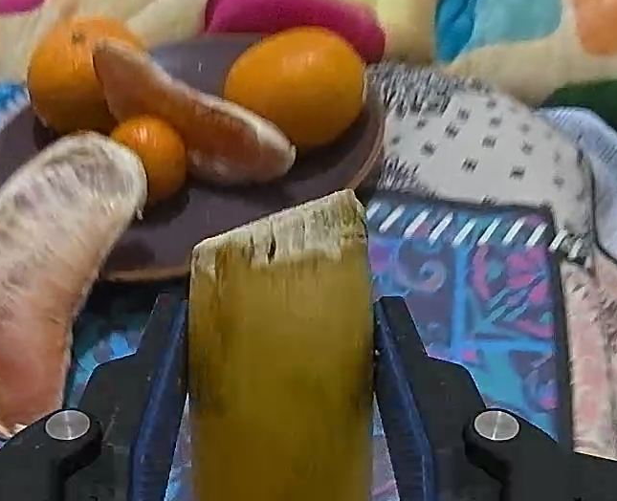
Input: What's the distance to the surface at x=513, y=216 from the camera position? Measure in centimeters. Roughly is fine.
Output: 24 cm.
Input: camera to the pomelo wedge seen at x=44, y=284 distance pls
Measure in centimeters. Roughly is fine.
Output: 19 cm.
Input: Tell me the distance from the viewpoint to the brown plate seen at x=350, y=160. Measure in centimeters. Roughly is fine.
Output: 25 cm.
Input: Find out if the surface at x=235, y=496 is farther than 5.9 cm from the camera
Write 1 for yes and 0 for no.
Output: 1
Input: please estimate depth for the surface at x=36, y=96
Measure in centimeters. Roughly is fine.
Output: 27 cm.
